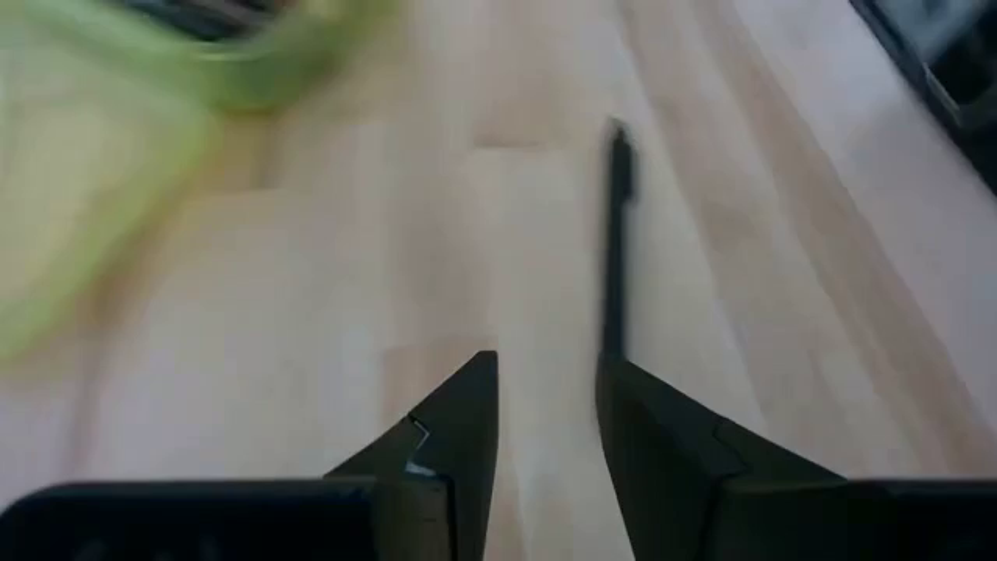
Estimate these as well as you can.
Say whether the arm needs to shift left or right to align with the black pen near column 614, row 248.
Confirmed: right.
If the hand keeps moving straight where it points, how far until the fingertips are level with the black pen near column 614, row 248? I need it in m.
Estimated 0.104 m.
